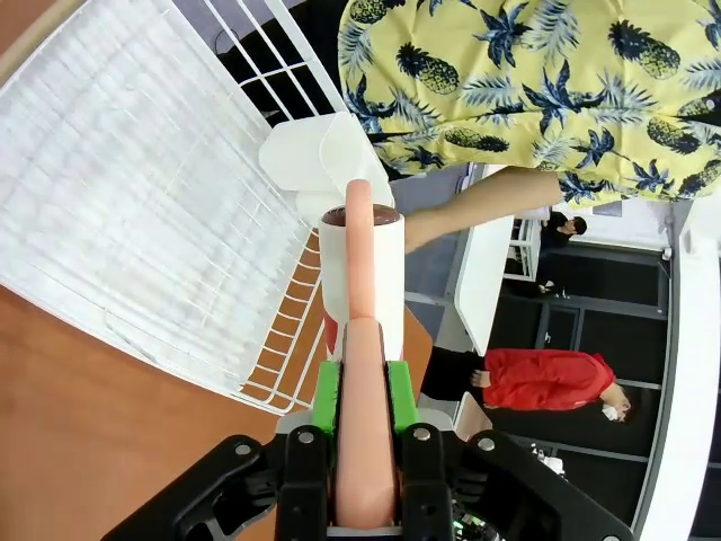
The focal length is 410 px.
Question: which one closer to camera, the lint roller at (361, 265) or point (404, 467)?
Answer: Point (404, 467).

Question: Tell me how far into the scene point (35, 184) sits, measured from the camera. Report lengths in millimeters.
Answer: 261 mm.

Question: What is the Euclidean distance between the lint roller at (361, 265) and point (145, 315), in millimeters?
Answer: 318 mm.

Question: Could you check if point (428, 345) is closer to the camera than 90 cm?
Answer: No.

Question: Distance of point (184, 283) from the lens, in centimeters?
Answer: 42.1 cm.

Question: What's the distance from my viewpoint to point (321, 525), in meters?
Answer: 0.073 m.

